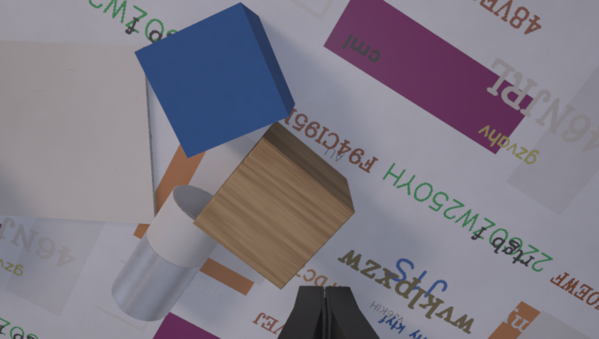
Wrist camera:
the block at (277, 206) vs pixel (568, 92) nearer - The block at (277, 206)
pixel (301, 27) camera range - 141 mm
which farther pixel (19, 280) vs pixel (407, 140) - Pixel (19, 280)
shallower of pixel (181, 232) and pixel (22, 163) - Pixel (181, 232)
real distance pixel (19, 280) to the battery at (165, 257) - 90 mm
